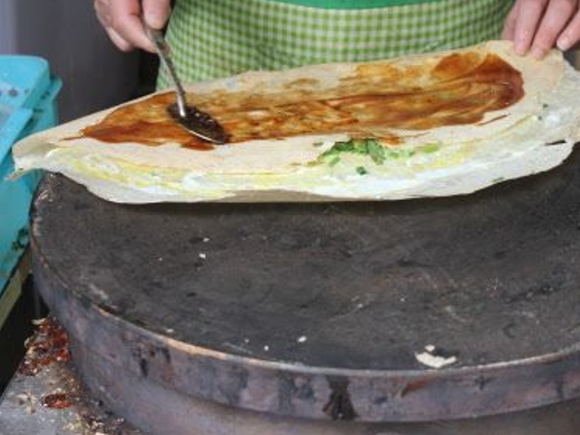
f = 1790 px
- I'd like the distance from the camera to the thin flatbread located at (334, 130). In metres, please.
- The depth is 1.287 m.
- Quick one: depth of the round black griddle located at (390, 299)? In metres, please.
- 1.105 m.
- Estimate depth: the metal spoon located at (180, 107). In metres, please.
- 1.303 m, roughly.
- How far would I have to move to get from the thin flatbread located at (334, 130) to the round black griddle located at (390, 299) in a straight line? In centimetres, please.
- I get 21.5 cm.
